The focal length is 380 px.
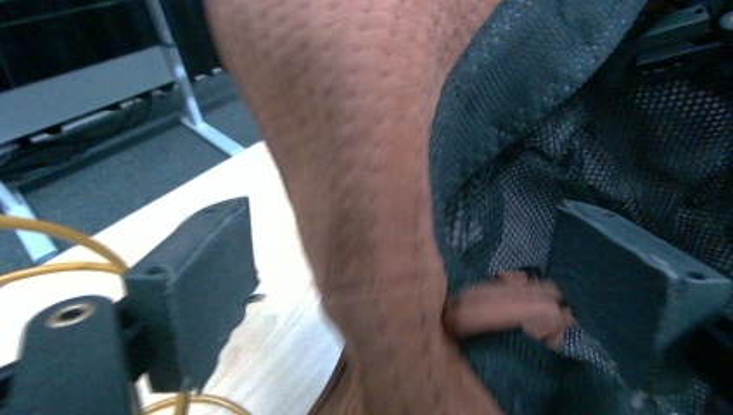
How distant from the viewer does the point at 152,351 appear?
68 mm

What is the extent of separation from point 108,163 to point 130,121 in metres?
0.323

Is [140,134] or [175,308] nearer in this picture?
[175,308]

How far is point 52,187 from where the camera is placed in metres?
1.464

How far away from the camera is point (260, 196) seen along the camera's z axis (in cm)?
48.0

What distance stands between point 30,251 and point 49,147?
70.4cm

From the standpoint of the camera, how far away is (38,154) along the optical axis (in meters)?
1.630

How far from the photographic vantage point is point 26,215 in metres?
1.320

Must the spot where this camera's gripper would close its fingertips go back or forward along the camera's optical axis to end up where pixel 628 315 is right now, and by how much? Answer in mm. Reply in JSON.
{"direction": "back", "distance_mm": 47}

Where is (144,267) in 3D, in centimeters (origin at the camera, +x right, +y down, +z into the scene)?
(-4.1, 1.1, 6.9)

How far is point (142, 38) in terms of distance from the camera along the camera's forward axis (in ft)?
5.540

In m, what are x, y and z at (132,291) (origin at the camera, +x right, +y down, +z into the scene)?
(-0.041, 0.015, 0.065)

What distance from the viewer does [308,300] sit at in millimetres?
366

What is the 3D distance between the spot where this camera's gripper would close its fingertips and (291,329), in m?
0.266

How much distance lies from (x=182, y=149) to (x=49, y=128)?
65.4 cm

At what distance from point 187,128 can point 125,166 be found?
0.330 metres

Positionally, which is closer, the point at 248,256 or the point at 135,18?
the point at 248,256

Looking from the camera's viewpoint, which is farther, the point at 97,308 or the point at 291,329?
the point at 291,329

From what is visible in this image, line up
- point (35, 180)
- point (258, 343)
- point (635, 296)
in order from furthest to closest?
point (35, 180) → point (258, 343) → point (635, 296)

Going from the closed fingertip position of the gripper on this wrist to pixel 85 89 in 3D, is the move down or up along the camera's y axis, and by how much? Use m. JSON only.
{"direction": "up", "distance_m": 0.449}

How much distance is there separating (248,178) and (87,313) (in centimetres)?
46.0

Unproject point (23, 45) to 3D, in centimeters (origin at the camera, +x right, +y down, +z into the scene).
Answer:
(-133.3, -63.0, 145.4)

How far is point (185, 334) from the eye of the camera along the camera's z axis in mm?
69

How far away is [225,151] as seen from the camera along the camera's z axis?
157.2cm

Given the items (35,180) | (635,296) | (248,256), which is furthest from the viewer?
(35,180)

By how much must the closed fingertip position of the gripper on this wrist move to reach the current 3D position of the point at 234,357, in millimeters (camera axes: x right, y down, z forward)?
(-124, 124, 212)

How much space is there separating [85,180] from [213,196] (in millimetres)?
1375
